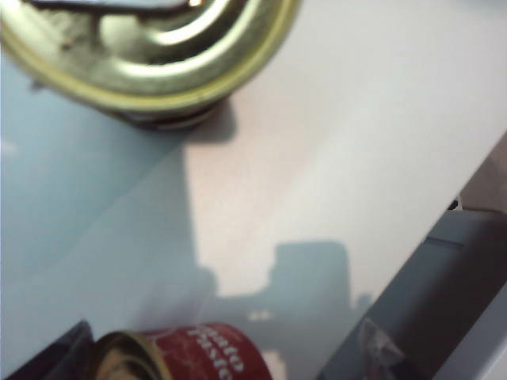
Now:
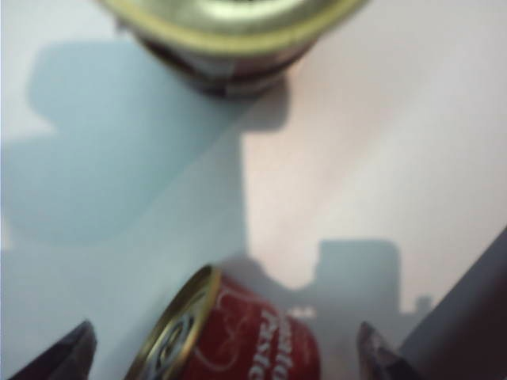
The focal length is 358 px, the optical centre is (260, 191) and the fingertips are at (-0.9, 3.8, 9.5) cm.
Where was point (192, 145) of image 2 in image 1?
[129, 174]
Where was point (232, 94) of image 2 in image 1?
[164, 130]
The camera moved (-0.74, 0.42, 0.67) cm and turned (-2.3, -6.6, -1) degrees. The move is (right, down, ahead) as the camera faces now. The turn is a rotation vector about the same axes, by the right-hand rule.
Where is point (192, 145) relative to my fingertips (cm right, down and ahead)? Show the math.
Match in image 1: (129, 174)
Lens distortion: small
With the camera's turn undone = (129, 174) rotated by (2.3, 6.6, 1) degrees = (174, 159)
Parallax in x = 174 - 192 = -18 px
Pixels from centre = 174 - 260 = -86 px
Depth = (focal length * move right - pixels from centre * move ahead) / parallax = (358 * (-0.74) - (-86) * 0.67) / (-18) = (-264.92 - (-57.62)) / (-18) = -207.3 / (-18) = 11.5 cm
Right of the camera = (x - centre x) * depth / focal length = (192 - 260) * 11.5 / 358 = -2.2 cm
Down from the camera = (y - centre y) * depth / focal length = (145 - 191) * 11.5 / 358 = -1.5 cm
From the fingertips = (right, down, depth) - fingertips = (-2.2, -1.5, 11.5) - (-0.9, 3.8, 9.5) = (-1.3, -5.3, 2.0) cm
Would closing now pinch that exact spot? no
